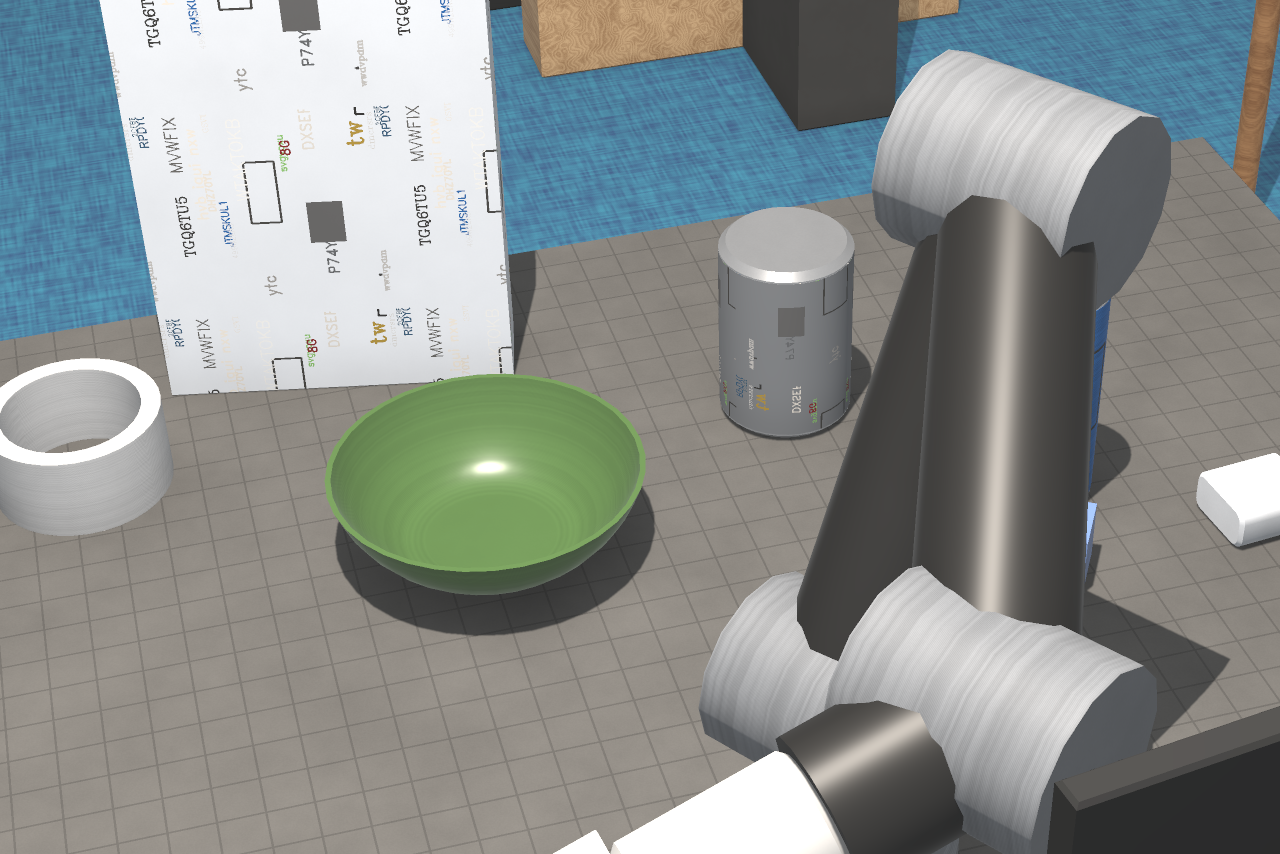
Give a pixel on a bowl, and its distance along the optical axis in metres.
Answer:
[486,481], 1.295 metres

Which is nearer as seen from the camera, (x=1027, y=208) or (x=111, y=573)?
(x=1027, y=208)

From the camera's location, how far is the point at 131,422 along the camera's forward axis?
1.329 meters

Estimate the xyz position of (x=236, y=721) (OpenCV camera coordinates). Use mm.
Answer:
(-197, 143, 1158)

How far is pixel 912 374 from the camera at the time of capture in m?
0.946

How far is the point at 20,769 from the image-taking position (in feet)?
3.728

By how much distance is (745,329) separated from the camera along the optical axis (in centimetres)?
128.8

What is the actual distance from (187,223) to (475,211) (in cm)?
15.8

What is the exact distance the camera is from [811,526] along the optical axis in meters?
1.264

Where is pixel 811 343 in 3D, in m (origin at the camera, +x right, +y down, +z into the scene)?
(0.093, -0.045, 1.286)

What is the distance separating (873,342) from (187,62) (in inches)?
16.85

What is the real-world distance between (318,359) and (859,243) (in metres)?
0.351

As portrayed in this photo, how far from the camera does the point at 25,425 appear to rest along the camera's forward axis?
1316 mm

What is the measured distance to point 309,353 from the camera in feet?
4.469

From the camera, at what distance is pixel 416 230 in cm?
131.6

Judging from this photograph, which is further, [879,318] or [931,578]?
[879,318]

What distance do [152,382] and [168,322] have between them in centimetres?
5.3

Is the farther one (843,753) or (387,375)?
(387,375)
